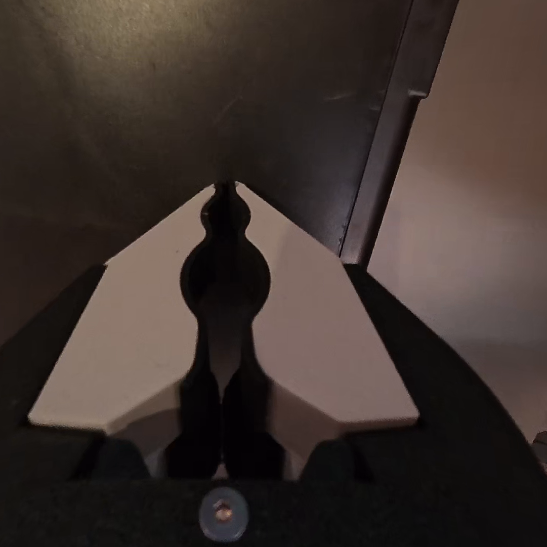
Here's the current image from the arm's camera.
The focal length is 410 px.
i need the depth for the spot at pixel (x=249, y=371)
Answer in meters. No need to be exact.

0.08 m.

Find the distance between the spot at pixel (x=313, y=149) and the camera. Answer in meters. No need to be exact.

0.14 m.

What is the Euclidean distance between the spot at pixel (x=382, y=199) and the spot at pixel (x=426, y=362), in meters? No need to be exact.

0.09 m.

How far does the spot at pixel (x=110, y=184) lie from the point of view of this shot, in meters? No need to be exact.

0.15 m.

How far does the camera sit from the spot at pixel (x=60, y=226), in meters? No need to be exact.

0.15 m.

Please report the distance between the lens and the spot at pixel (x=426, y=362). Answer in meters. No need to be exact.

0.08 m.

